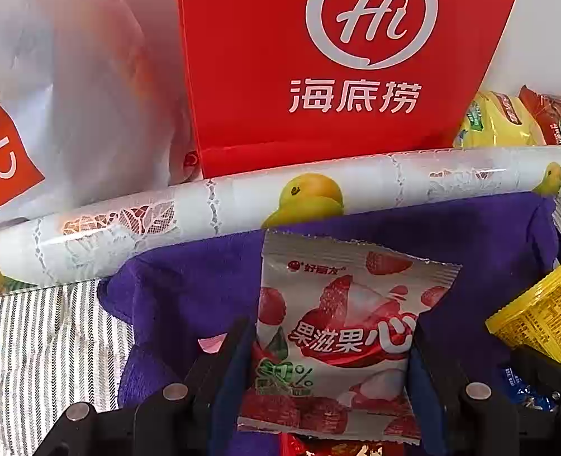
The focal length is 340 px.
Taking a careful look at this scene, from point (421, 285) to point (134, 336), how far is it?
14.6 centimetres

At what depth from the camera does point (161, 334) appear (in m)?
0.174

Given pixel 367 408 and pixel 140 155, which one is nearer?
pixel 367 408

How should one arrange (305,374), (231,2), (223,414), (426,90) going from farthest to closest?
1. (426,90)
2. (231,2)
3. (305,374)
4. (223,414)

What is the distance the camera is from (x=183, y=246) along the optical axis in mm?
204

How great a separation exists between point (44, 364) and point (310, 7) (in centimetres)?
28.5

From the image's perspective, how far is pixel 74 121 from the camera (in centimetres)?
16.7

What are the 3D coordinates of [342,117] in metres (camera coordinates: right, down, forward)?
(0.043, -0.080, 0.235)

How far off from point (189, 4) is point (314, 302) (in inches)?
6.43

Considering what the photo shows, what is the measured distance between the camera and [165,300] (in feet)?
0.630

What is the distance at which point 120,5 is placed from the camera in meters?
0.178

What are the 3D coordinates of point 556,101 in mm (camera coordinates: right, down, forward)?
(369, -180, 333)

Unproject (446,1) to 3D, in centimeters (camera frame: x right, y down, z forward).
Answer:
(9.9, -14.5, 16.4)

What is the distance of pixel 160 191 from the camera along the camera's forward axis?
0.202 meters

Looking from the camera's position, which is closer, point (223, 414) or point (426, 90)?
point (223, 414)

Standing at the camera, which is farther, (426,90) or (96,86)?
(426,90)

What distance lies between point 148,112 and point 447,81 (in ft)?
0.714

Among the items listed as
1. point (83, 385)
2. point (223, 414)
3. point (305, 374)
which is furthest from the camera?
point (83, 385)

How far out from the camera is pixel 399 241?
23.6 cm

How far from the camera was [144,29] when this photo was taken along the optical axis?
9.49 inches

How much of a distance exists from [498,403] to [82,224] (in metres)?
0.221

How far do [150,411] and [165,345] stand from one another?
0.110 metres

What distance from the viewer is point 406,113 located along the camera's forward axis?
237mm
